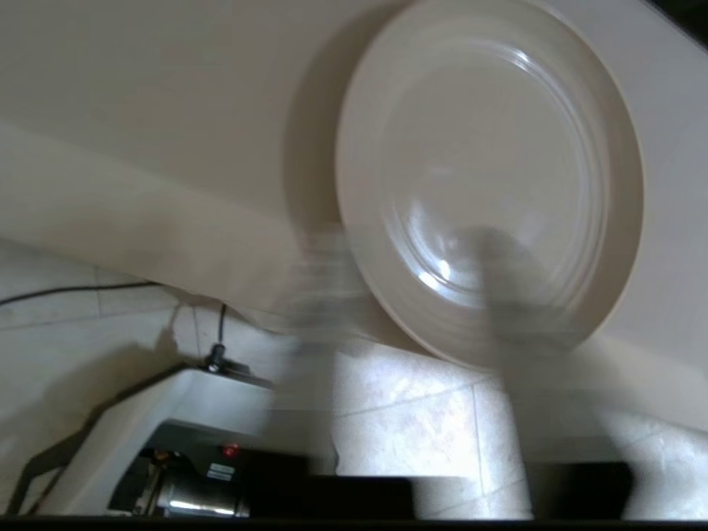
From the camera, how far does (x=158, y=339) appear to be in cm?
104.8

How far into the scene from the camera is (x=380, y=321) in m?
0.240

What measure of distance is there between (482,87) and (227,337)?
929 mm

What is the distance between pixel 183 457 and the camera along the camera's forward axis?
0.842 m

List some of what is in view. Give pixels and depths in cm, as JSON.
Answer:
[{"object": "plate", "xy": [491, 148], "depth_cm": 27.0}]

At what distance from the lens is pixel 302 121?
229mm

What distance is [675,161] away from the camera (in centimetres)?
33.7

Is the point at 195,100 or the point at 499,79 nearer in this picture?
the point at 195,100

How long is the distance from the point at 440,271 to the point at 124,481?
2.624 feet

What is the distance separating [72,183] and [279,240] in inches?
3.35

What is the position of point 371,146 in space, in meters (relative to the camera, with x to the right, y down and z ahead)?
(0.009, -0.058, 0.236)

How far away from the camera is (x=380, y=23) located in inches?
9.60

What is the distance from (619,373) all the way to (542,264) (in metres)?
0.104

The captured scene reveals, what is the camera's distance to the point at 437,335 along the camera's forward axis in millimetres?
234

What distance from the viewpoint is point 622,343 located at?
314mm

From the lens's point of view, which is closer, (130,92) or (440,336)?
(130,92)

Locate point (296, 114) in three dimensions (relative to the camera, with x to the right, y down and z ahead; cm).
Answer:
(-2.7, -7.1, 22.8)

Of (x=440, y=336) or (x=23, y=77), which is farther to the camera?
(x=440, y=336)
